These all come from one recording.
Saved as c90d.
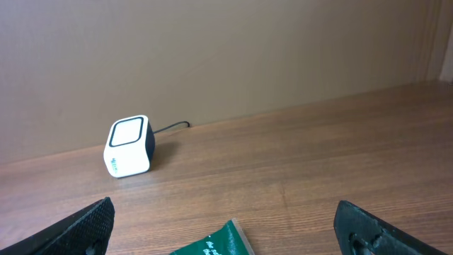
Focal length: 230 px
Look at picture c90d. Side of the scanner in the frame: left.
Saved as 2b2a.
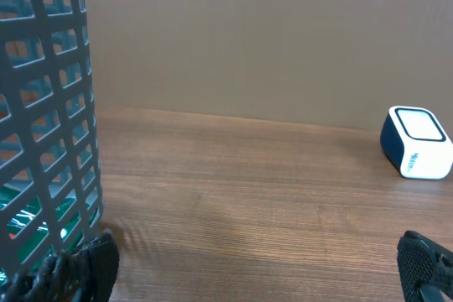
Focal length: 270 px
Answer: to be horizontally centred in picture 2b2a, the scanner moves left.
